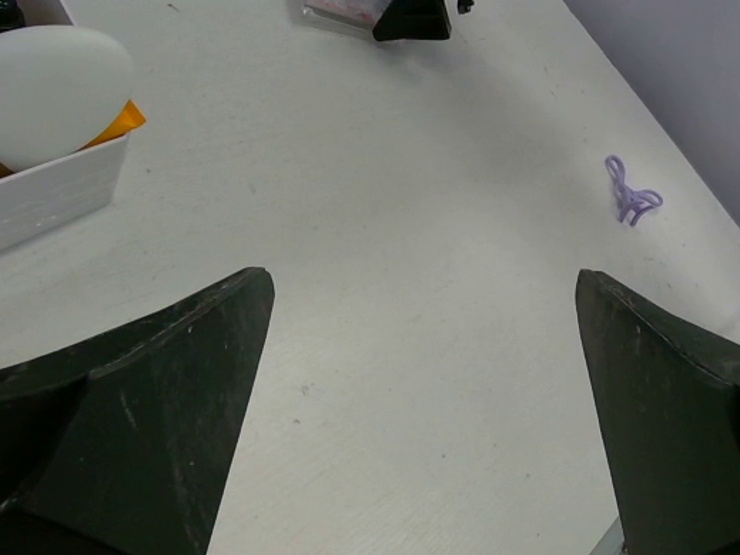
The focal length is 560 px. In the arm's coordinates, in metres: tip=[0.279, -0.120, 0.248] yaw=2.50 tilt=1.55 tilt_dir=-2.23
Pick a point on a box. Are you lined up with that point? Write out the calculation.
Box: at (42, 199)
Spot straight below the gripper: (228, 473)
Error right in the image ≈ -0.132 m
Error up in the image ≈ 0.107 m
Image right, in the arm's axes = (cos(yaw), sin(yaw)) = (cos(2.50), sin(2.50)) = (-0.801, 0.598)
Image up, in the arm's axes = (-sin(yaw), cos(yaw)) = (-0.598, -0.801)
Move = error right × image right + error up × image up = -0.132 × (-0.801, 0.598) + 0.107 × (-0.598, -0.801) = (0.042, -0.165) m
New position = tip + move = (0.279, -0.120) + (0.042, -0.165) = (0.321, -0.285) m
Distance to move = √(0.042² + (-0.165)²) = 0.170 m
Lined up (within 0.02 m)? 0.170 ≥ 0.02, so no
